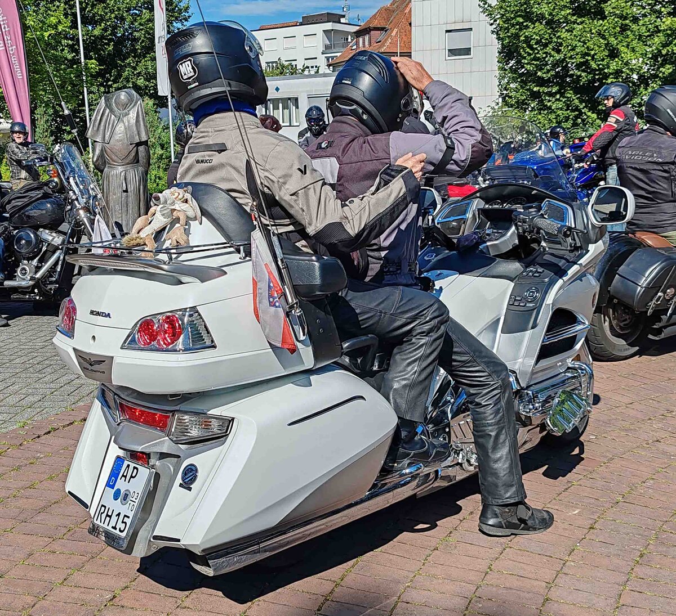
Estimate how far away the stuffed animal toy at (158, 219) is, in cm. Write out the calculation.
Edge pixels: (190, 188), (143, 256)
Physical size ≈ 30.5 cm
Apparent size = sqrt((190 - 143)^2 + (256 - 188)^2) = 83 px
Focal length ≈ 810 px
Distance from the camera = focal length * physical size / apparent size = 810 * 30.5 / 83 = 297.7 cm
